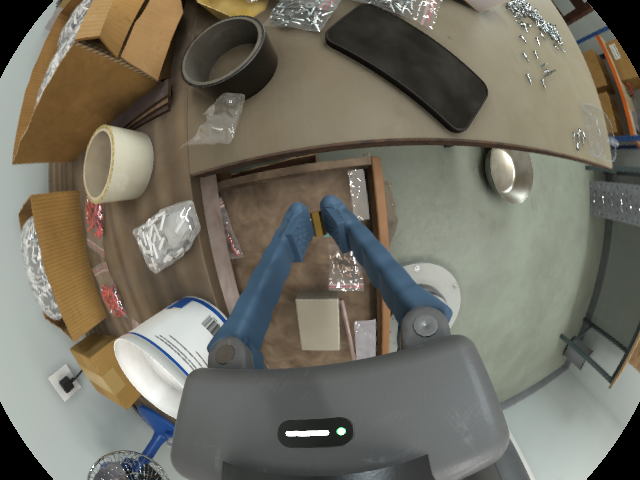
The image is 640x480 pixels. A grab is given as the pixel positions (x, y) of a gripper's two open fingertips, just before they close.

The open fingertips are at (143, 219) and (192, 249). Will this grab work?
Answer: Yes

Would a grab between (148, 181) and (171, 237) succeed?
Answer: No

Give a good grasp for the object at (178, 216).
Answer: [[156, 205], [181, 265]]

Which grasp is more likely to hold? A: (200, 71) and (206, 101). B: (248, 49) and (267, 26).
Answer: B

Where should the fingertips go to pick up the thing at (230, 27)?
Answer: [[217, 110], [282, 41]]

